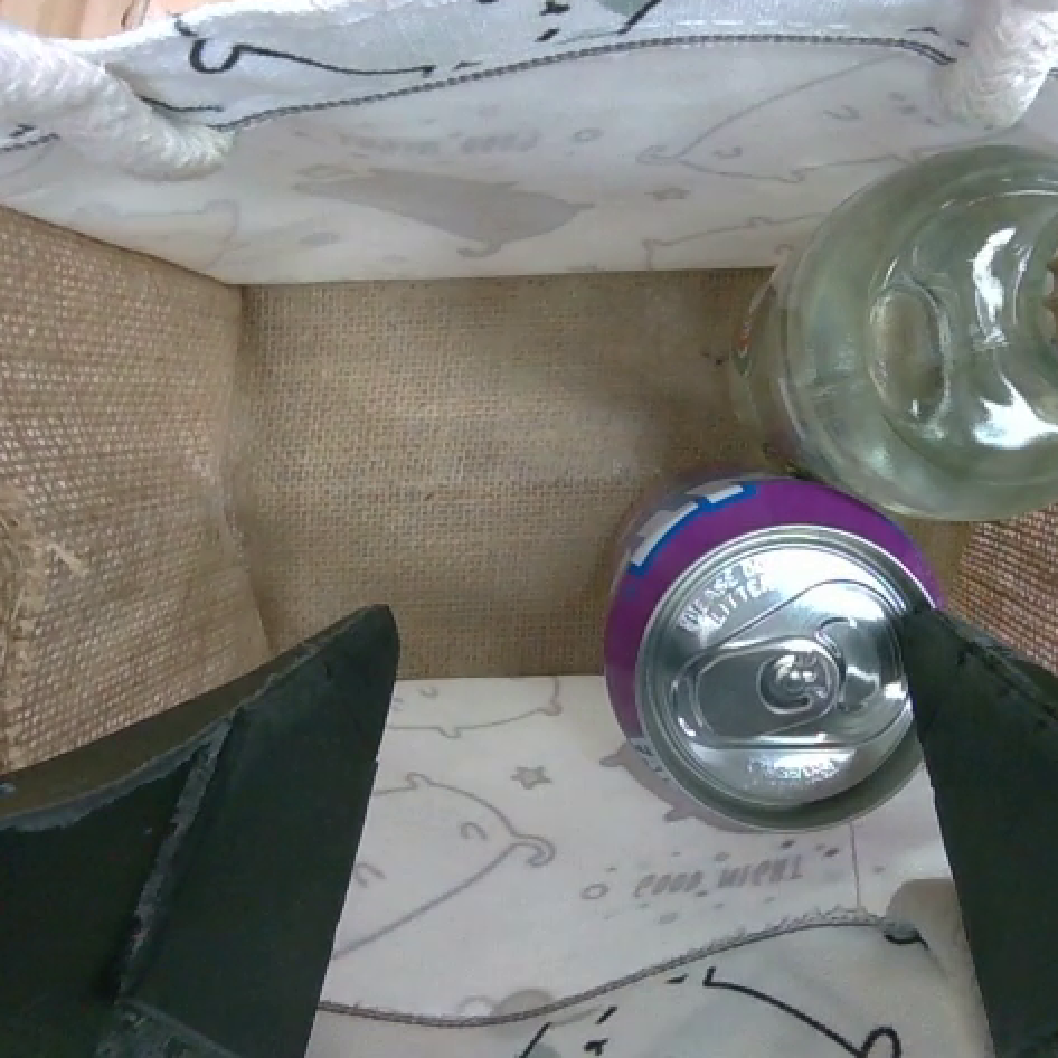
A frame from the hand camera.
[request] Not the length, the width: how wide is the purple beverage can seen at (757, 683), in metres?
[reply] 0.052 metres
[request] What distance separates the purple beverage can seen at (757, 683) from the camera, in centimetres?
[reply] 14.7 centimetres
